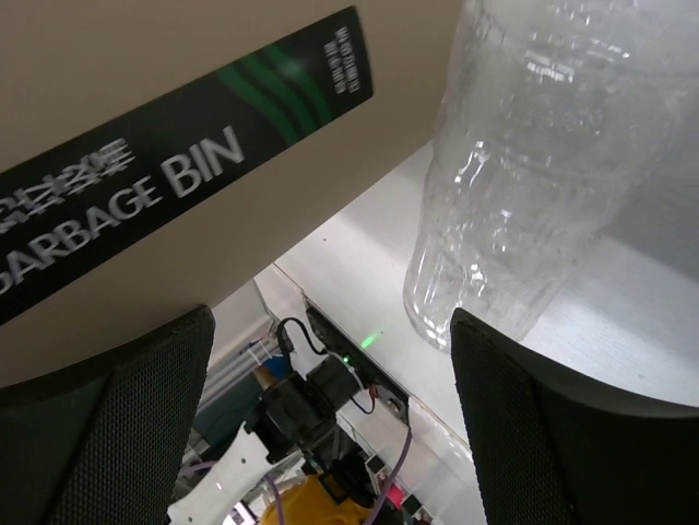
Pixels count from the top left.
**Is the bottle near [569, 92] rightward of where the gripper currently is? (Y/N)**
Y

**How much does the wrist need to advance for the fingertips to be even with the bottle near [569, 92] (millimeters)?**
Still 60 millimeters.

